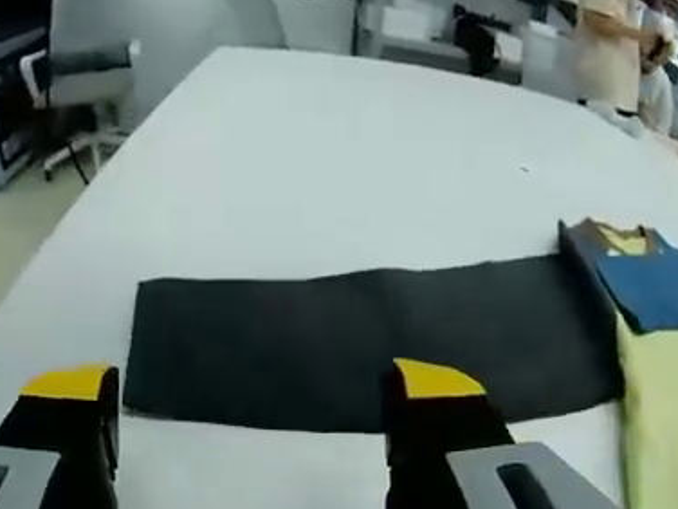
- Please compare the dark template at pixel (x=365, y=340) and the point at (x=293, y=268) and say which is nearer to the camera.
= dark template at pixel (x=365, y=340)
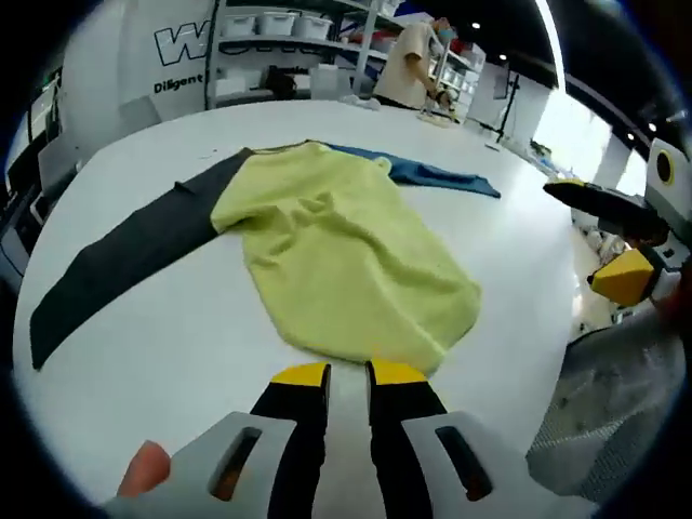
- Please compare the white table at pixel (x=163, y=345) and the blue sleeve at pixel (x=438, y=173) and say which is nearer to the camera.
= white table
